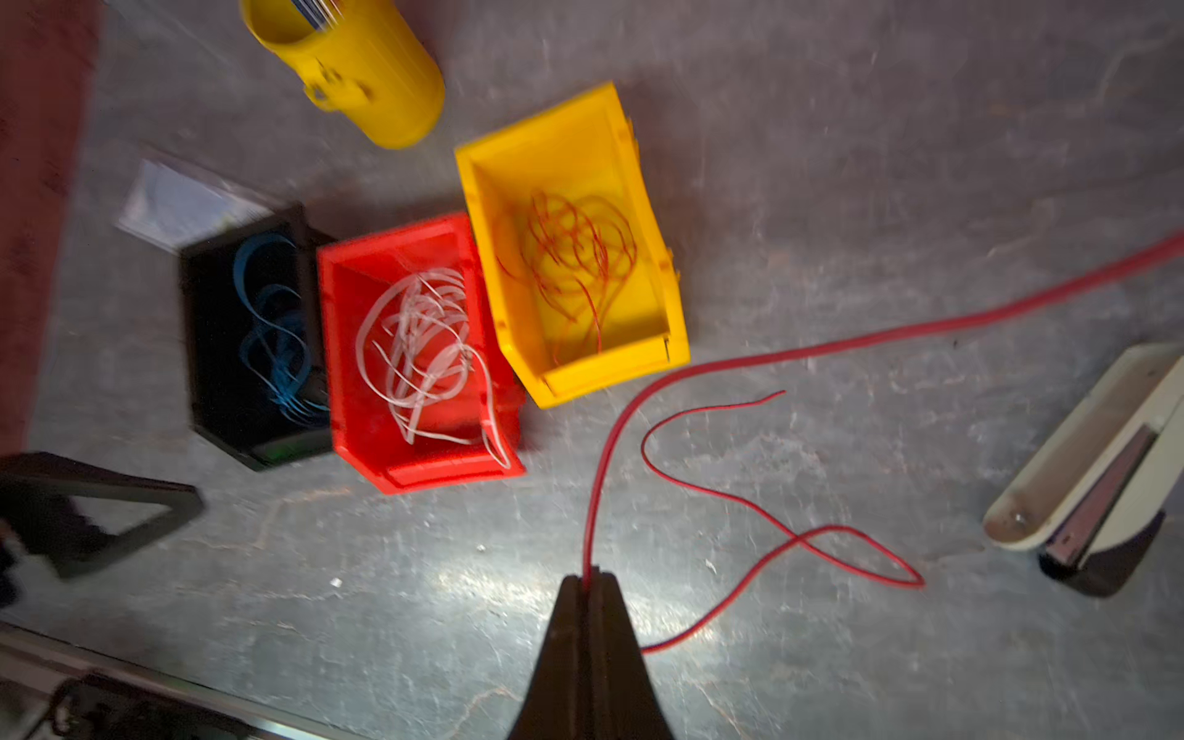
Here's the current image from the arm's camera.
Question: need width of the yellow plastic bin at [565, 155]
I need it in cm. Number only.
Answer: 12.0

